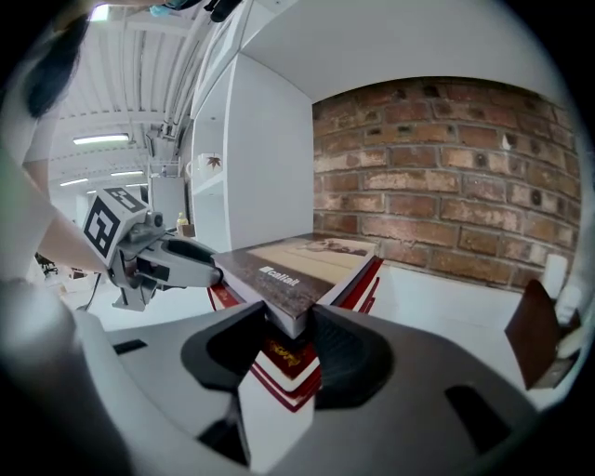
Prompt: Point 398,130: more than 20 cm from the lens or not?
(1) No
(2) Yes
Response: 2

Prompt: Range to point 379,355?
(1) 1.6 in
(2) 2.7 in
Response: 1

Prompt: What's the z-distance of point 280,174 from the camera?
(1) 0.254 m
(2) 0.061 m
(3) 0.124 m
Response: 1

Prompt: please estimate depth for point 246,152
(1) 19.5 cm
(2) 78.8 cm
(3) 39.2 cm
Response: 1

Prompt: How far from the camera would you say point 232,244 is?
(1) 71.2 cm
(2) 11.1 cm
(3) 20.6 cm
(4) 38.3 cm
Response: 3

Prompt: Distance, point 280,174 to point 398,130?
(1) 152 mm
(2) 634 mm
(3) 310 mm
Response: 3

